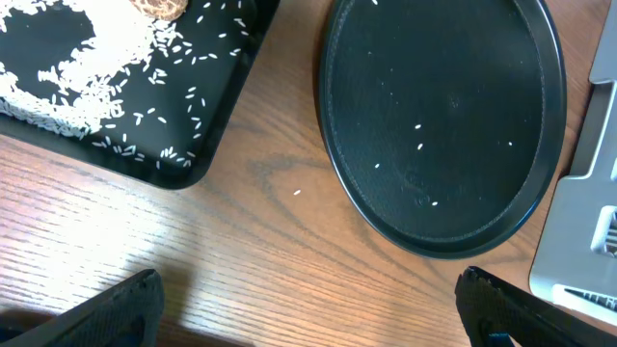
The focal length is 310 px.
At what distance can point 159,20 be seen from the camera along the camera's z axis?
24.1 centimetres

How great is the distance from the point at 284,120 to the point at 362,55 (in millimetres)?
103

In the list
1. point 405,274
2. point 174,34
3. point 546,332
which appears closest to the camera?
point 546,332

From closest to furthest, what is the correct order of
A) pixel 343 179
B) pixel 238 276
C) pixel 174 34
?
pixel 174 34 → pixel 238 276 → pixel 343 179

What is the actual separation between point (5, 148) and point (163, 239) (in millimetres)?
122

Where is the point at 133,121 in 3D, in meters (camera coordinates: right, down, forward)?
(-0.136, -0.040, 0.239)

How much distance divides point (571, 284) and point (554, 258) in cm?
3.6

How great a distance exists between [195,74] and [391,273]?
0.281 meters

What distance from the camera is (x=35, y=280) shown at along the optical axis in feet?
0.737

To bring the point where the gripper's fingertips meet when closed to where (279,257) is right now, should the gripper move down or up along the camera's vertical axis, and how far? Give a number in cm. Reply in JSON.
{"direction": "down", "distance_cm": 4.5}

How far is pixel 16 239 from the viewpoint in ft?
0.720

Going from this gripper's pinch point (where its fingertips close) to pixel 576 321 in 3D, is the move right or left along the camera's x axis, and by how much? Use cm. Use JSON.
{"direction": "right", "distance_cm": 5.3}

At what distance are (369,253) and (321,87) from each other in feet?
0.587

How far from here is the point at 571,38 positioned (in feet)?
1.458

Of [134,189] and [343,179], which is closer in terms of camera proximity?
[134,189]

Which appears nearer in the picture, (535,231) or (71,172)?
(71,172)

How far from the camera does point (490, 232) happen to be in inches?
15.21

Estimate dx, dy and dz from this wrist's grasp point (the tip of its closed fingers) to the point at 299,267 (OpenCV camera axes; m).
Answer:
(-0.010, 0.056, 0.208)

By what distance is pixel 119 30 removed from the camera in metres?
0.231

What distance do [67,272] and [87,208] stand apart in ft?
0.162

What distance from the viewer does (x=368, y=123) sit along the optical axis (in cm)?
31.8

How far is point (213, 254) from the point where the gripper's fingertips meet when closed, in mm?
198

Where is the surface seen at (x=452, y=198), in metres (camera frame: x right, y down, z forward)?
(0.167, 0.028, 0.369)

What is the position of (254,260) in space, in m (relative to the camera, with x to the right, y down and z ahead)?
(-0.051, 0.079, 0.286)

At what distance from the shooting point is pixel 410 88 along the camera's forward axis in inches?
13.23

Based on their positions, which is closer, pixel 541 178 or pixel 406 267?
pixel 406 267

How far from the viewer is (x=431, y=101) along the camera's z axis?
1.143ft
